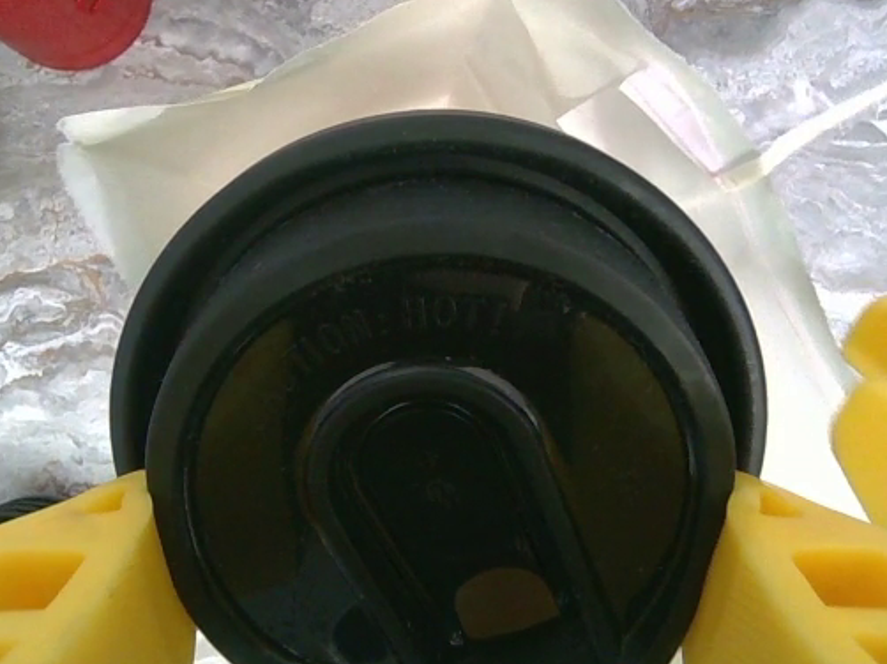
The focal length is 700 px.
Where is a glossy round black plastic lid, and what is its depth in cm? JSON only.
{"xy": [446, 424], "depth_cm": 7.9}
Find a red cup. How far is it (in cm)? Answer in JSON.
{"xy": [69, 7], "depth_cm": 32.6}
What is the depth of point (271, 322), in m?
0.07
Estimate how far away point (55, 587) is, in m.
0.06
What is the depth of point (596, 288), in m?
0.07
